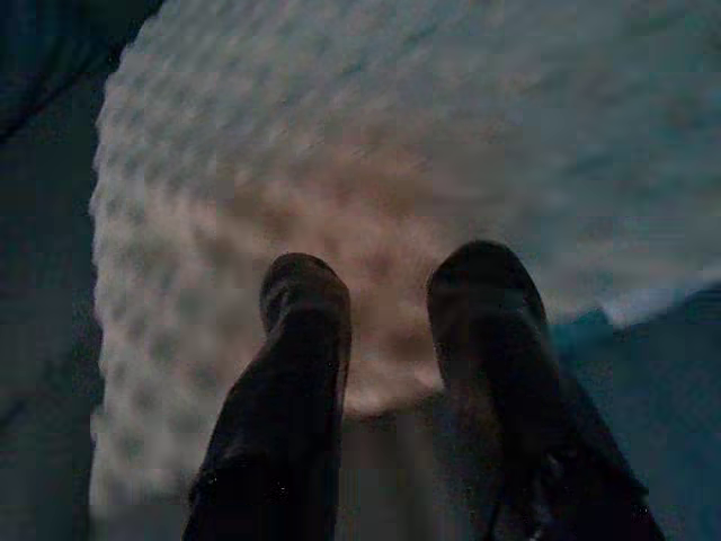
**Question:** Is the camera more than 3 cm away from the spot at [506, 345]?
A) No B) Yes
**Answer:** B

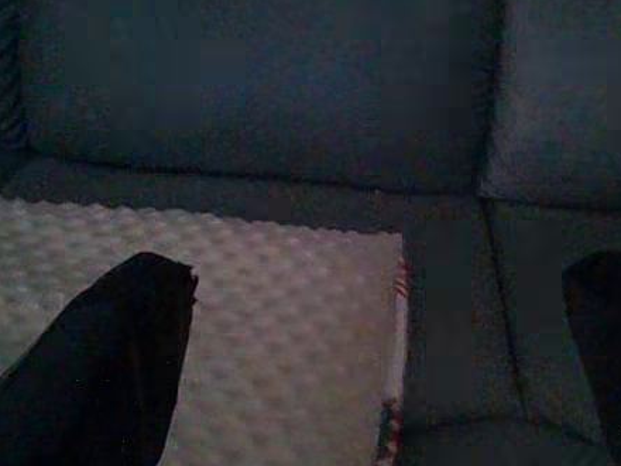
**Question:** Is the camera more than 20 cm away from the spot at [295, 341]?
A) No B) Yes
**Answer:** B

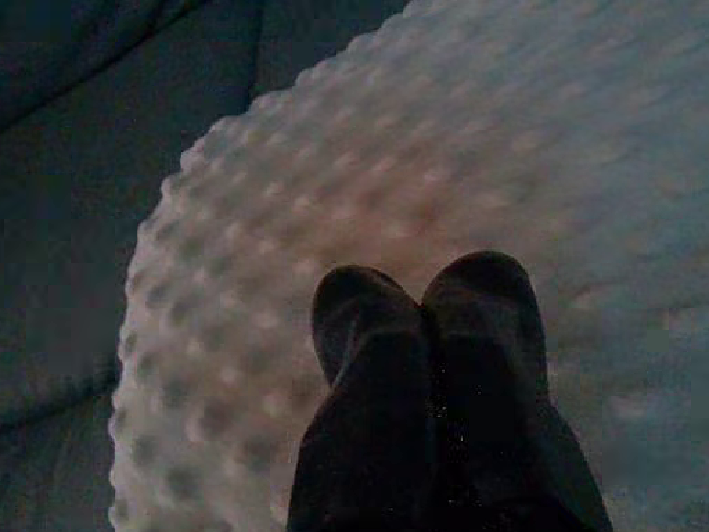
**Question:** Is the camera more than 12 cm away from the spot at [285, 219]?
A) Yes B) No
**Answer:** A

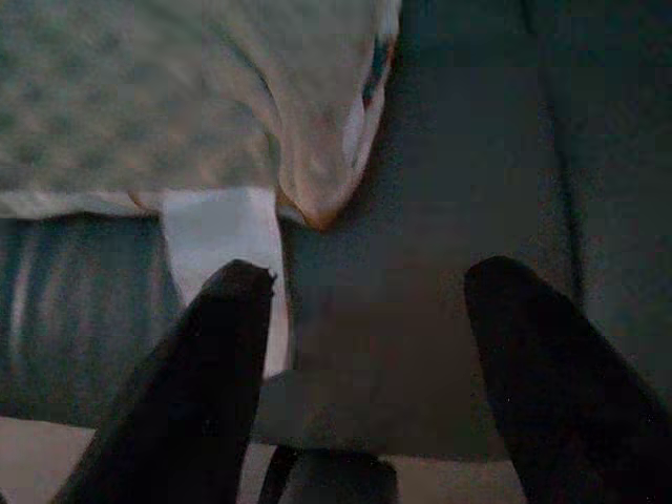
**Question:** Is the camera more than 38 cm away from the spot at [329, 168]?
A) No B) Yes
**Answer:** A

